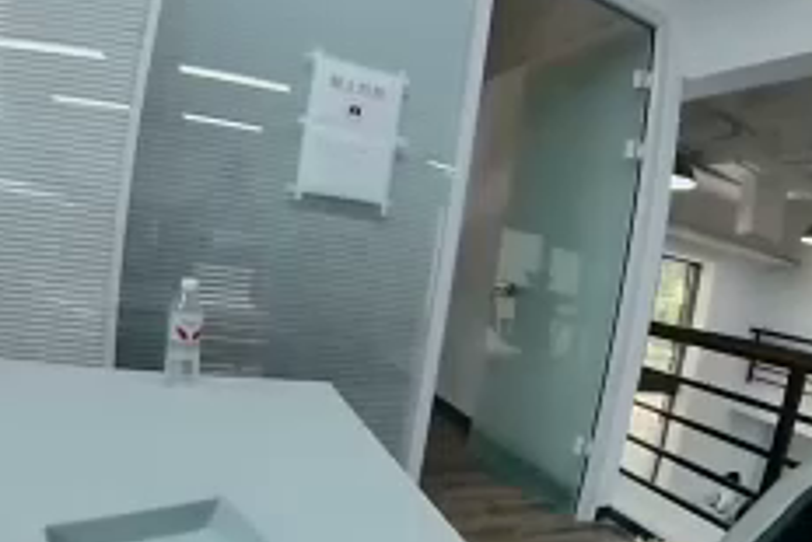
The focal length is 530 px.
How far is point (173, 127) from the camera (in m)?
1.408
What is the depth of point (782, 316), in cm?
207.6
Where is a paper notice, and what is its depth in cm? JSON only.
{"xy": [351, 131], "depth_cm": 159.5}
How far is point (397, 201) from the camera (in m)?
1.680
